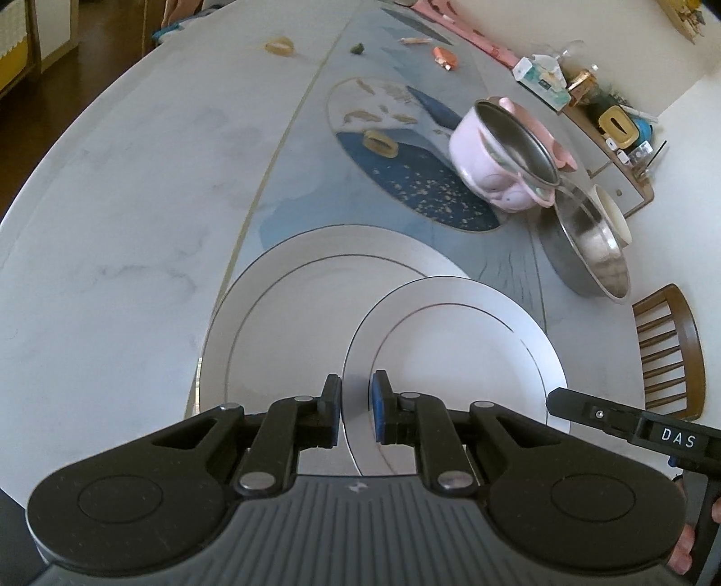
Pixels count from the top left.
Weighing point (232, 328) against point (257, 91) for camera distance, the nearer is point (232, 328).
The camera's distance to point (545, 322) comes out to 312 millimetres.
Along the camera's viewing axis, point (412, 67) is 436 millimetres out.
In camera coordinates, point (259, 67) has a depth of 292 millimetres.
distance from point (584, 299) to point (412, 67) is roughly 428 millimetres
